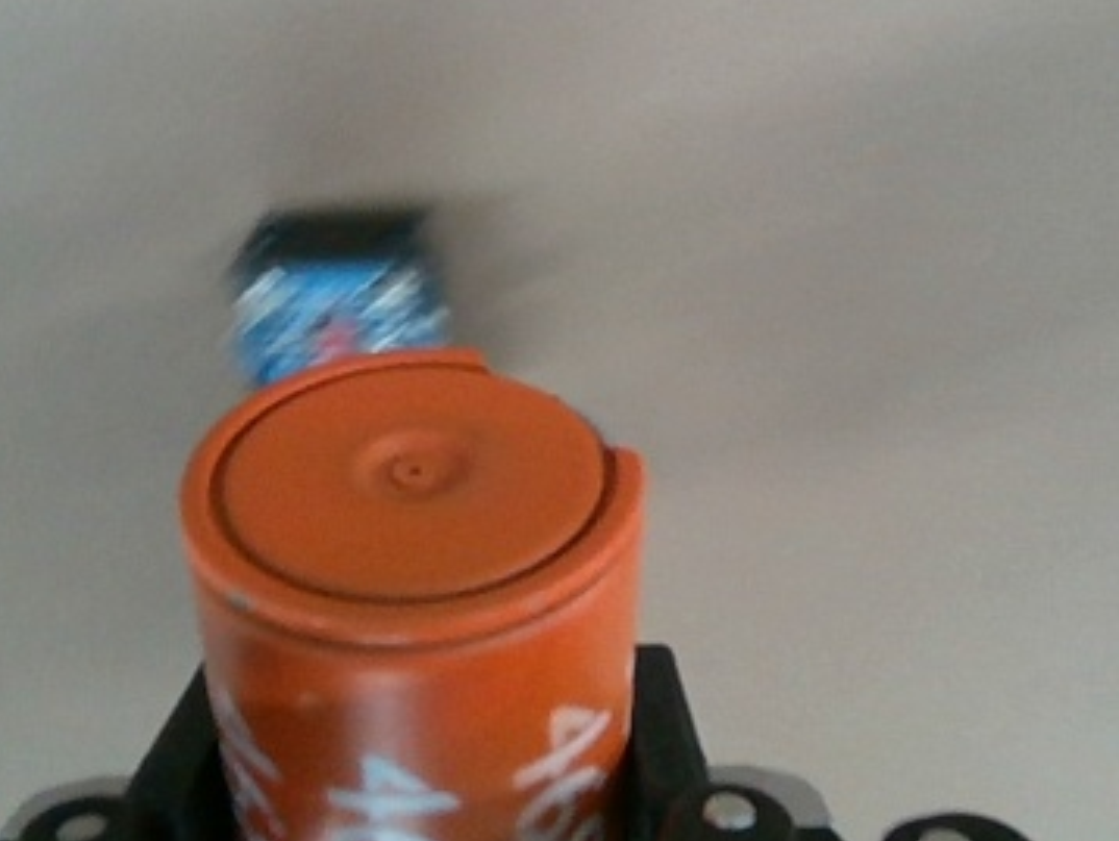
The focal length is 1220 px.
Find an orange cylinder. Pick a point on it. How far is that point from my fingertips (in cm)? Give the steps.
Where the fingertips would meet: pixel (440, 712), depth ≈ 16.4 cm
Orange cylinder: pixel (414, 536), depth ≈ 10.7 cm
Forward = object depth - fingertip depth = 10.7 - 16.4 = -5.7 cm
Right of the fingertips ≈ 0.1 cm
Down from the fingertips ≈ -3.7 cm
Straight-line distance = √(forward² + right² + down²) = √((-5.7)² + 0.1² + (-3.7)²) = 6.8 cm
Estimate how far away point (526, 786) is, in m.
0.110
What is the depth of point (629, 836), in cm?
13.1
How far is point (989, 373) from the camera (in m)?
0.249
